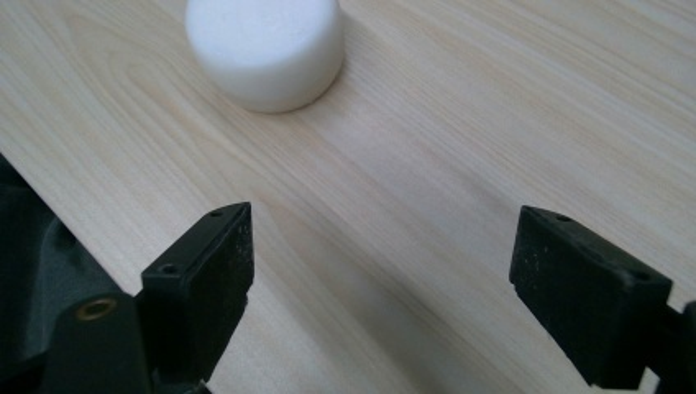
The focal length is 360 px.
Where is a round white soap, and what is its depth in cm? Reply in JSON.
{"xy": [266, 43], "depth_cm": 13.7}
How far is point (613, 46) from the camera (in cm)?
17.1
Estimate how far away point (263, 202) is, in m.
0.157
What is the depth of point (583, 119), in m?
0.162
